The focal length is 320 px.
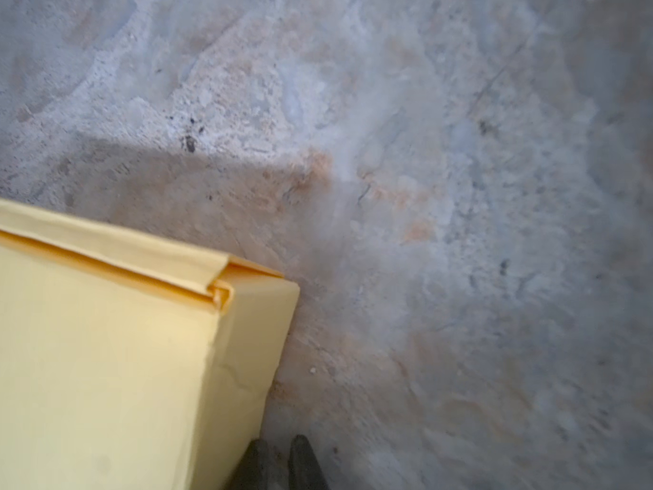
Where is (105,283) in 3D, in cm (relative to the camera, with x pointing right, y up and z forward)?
(-5.0, -0.8, 6.5)

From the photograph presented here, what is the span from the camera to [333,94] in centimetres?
10.2

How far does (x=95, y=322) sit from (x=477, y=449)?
0.099 m

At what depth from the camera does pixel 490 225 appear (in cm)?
9.1

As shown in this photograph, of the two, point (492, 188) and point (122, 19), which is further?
point (122, 19)

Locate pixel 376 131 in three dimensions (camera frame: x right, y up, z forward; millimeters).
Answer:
(13, 30, 99)

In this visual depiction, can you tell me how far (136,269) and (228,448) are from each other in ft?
0.147

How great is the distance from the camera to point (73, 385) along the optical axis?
65 millimetres

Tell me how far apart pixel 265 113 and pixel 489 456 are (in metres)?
0.111

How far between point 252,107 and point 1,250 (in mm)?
81

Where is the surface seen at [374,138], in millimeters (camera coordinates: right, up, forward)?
(13, 28, 98)

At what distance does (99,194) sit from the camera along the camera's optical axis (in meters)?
0.116

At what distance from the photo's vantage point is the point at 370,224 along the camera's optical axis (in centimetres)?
9.6

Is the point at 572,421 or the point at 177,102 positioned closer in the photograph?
the point at 572,421

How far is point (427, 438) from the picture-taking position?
0.088 metres

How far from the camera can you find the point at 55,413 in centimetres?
6.6

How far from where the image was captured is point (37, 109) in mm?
126

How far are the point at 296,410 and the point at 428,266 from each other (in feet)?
0.181

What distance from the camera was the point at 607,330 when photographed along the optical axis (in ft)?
0.280

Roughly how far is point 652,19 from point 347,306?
91mm

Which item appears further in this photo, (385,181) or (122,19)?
(122,19)
